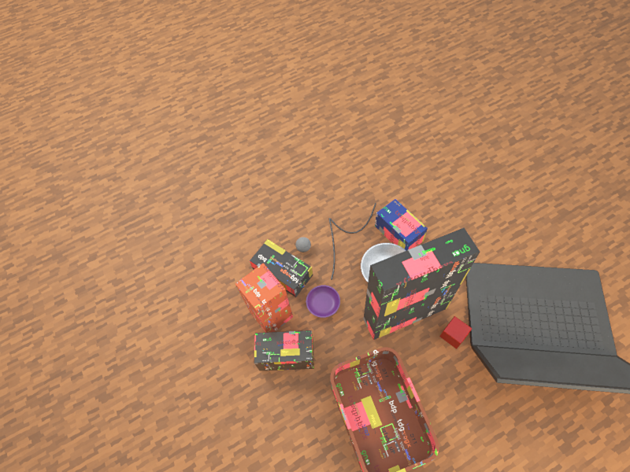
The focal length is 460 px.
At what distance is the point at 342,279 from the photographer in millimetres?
1149

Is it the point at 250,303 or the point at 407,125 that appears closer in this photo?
the point at 250,303

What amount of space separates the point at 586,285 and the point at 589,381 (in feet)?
1.039

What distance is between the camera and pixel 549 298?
3.560 ft

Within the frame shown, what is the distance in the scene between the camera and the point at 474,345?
1.035m

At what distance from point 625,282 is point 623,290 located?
0.026 m

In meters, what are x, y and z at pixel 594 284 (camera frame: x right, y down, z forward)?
(0.671, 0.116, 1.096)

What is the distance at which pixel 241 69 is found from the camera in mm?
1539

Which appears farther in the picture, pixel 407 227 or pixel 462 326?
pixel 407 227

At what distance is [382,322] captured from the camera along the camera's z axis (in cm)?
97.4

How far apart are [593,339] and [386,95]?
0.893m

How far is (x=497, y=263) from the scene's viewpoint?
1.149 metres

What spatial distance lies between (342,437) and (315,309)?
0.293 metres

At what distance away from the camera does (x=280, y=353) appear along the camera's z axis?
0.987m

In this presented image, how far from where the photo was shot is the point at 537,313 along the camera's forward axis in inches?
42.09

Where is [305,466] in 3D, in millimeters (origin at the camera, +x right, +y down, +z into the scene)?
(-21, 481, 950)

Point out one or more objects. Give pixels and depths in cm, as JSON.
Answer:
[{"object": "ball", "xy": [303, 245], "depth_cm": 116.0}, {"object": "box", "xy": [283, 267], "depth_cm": 111.9}, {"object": "bin", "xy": [383, 413], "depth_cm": 98.9}]

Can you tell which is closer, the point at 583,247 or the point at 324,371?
the point at 324,371
